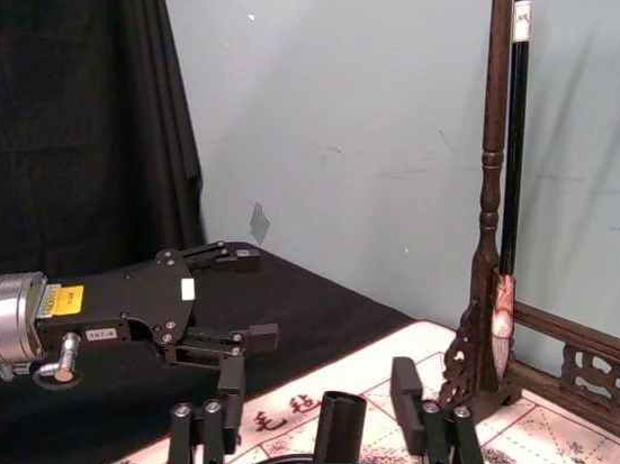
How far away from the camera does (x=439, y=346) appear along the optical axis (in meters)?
0.45

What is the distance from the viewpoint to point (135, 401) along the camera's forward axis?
38.9 cm

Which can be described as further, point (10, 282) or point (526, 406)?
point (526, 406)

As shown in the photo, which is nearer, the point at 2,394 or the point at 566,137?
the point at 566,137

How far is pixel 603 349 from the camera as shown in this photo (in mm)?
255

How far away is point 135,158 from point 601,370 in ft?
2.72

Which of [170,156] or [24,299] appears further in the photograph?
[170,156]

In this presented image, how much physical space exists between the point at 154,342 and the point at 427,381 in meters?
0.24

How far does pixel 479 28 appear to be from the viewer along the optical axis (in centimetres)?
38.7

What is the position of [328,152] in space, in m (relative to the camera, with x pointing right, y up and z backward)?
(0.024, 0.105, -0.584)

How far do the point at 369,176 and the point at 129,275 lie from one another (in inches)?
12.60

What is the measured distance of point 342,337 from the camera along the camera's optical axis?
481mm

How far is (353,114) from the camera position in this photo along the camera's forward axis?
0.53 metres

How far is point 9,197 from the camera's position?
2.420ft

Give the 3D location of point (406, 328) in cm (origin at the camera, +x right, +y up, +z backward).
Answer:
(10.6, -10.6, -48.6)

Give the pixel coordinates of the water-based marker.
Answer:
(339, 424)

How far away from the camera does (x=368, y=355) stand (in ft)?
1.46

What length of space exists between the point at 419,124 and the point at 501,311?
23.8cm
